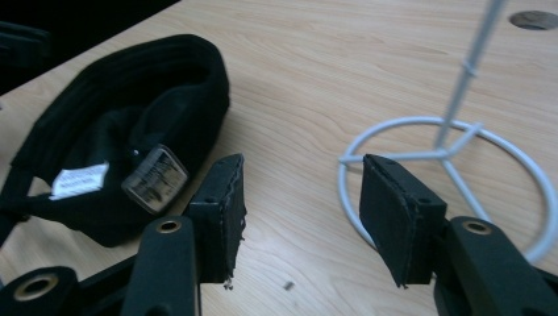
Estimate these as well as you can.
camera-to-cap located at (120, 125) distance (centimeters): 26
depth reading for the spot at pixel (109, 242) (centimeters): 20
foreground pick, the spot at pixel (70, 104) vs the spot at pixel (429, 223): spot at pixel (429, 223)
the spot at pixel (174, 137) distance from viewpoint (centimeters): 19
